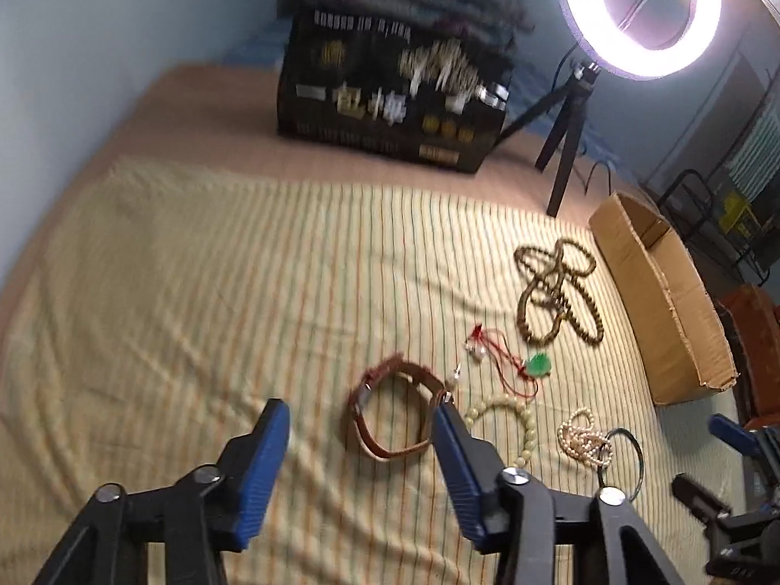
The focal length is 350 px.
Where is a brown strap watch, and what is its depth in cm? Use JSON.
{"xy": [419, 375], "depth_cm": 20.7}
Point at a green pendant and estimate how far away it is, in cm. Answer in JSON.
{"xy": [538, 365], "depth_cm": 23.9}
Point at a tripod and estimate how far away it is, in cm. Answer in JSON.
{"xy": [575, 89], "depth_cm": 26.3}
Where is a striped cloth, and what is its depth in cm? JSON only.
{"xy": [183, 297], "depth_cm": 21.1}
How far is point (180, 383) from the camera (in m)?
0.186
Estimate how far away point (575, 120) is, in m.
0.288
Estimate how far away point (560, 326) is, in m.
0.262
